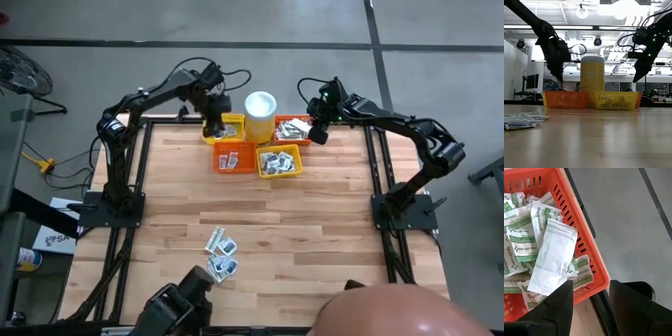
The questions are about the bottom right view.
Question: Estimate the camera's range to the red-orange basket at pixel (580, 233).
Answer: 18 cm

